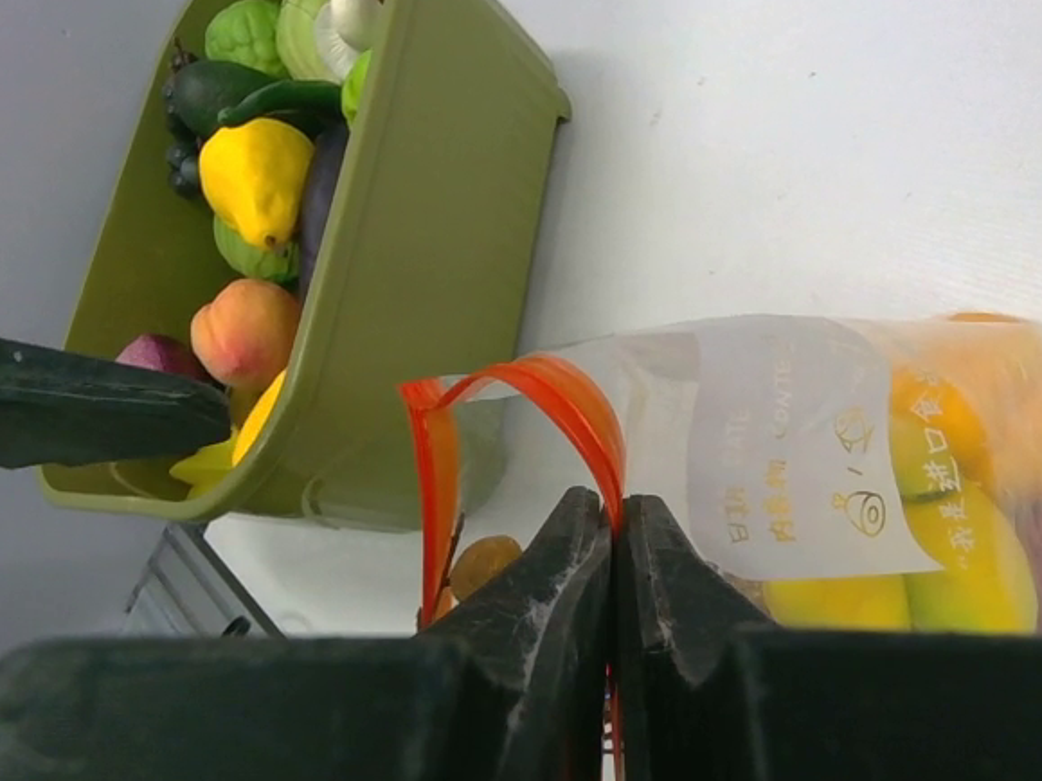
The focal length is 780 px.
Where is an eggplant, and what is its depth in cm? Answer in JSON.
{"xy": [312, 195], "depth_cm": 46.2}
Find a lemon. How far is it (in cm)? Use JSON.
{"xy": [254, 155], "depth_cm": 45.5}
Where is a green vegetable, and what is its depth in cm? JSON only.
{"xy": [292, 96], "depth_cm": 44.7}
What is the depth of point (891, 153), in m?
0.396
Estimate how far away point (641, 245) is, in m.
0.472
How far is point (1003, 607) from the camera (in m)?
0.203
